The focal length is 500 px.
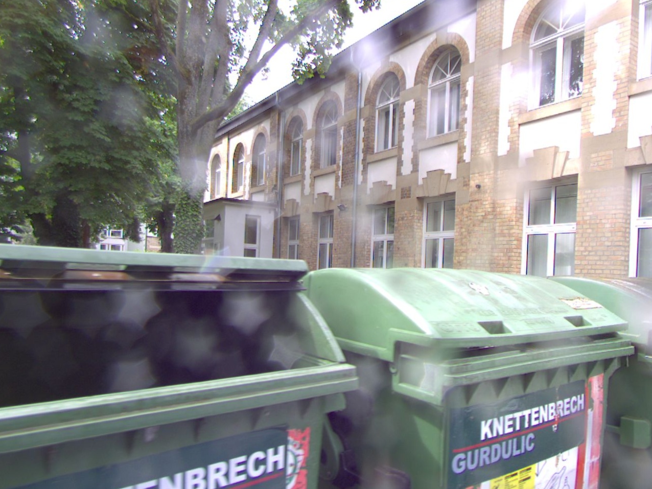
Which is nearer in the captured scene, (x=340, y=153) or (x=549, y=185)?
(x=549, y=185)

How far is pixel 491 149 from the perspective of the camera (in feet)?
35.0

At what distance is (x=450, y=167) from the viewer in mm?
11789

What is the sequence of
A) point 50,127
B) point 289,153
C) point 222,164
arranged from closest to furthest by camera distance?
point 50,127 < point 289,153 < point 222,164

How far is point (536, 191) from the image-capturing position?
35.0ft

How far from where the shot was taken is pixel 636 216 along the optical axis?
8516 mm

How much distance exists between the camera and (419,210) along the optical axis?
1279cm

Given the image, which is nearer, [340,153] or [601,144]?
[601,144]

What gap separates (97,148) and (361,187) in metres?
7.03

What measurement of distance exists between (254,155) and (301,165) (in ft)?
14.7

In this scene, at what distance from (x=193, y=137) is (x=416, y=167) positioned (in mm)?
5543

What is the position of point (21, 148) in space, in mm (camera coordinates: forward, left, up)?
(14903, 8990, 2699)

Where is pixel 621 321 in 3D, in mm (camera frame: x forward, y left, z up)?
(2232, -1307, -331)

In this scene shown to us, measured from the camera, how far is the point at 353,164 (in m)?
14.7

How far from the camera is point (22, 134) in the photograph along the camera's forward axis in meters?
15.1

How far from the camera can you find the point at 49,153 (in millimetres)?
12608

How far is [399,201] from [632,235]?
5.68 m

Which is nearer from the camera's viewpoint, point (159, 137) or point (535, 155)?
point (535, 155)

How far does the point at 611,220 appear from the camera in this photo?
8578 mm

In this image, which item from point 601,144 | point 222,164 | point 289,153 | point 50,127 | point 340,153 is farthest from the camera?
point 222,164

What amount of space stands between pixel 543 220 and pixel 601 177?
55.6 inches

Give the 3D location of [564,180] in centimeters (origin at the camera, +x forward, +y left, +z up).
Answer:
(1006, -471, 121)

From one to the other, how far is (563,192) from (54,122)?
11858mm
